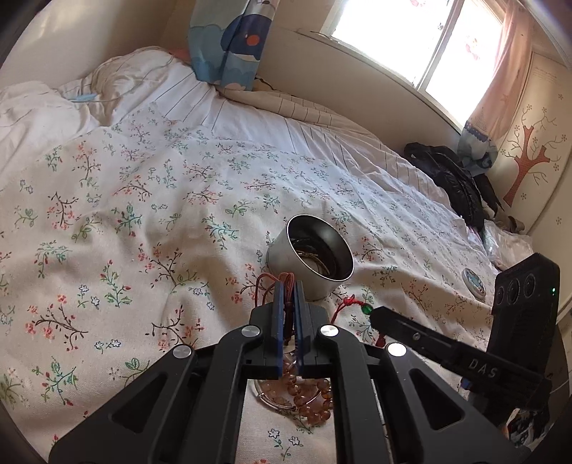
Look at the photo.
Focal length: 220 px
For this image, determine the depth of the flowery bedspread at <107, 221>.
Options: 0.086 metres | 0.891 metres | 0.188 metres | 0.410 metres
0.188 metres
How much distance separates the camera from the point at <297, 202>?
Options: 0.168 metres | 0.362 metres
0.362 metres
How far is the point at <210, 290> from where the picture was taken?
Options: 0.130 metres | 0.206 metres | 0.081 metres
0.206 metres
I'm trying to figure out if the point at <419, 135> or the point at <105, 317> is closer to the camera. Which?
Options: the point at <105, 317> | the point at <419, 135>
the point at <105, 317>
camera to the point at <290, 377> distance pls
Options: 0.156 metres | 0.283 metres | 0.511 metres | 0.924 metres
0.156 metres
